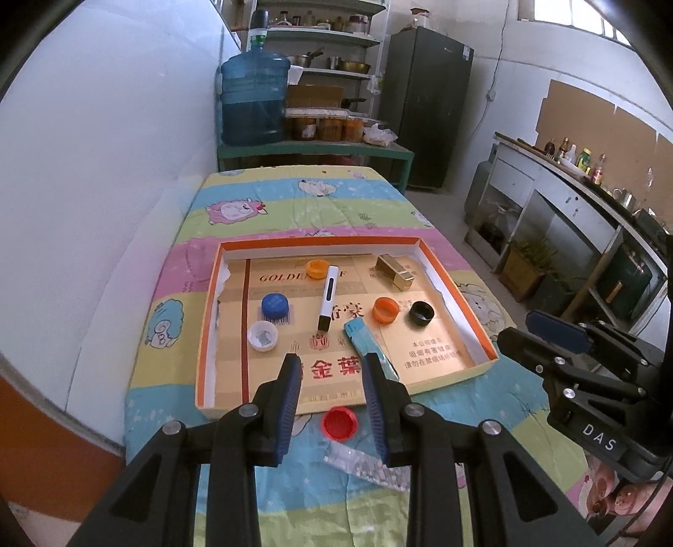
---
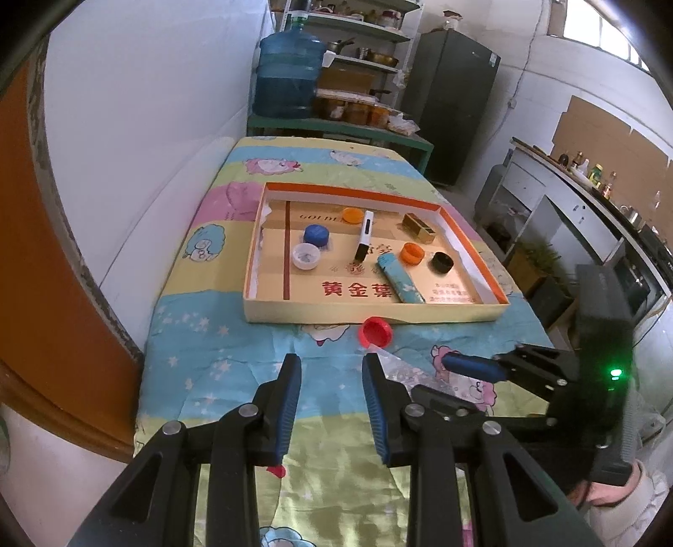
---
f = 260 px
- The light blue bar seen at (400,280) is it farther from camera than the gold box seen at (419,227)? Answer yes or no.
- No.
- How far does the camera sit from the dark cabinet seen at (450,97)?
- 144.1 cm.
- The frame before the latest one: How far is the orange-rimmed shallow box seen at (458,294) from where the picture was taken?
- 30.2 cm.
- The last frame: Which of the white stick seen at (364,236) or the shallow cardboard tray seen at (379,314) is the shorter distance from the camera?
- The shallow cardboard tray.
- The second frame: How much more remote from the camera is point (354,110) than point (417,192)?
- 38.8 cm.
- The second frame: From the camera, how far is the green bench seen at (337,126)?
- 87.6 cm.
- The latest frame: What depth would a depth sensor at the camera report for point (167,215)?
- 23.7 cm.
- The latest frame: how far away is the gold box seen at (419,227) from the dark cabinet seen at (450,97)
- 198.1 cm.
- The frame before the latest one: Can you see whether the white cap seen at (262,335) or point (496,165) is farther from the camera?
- Point (496,165).
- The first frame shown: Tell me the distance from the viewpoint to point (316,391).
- 22.7 cm.
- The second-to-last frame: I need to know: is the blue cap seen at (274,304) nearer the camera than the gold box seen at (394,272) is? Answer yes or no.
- Yes.
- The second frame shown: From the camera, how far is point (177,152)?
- 23.7 cm.
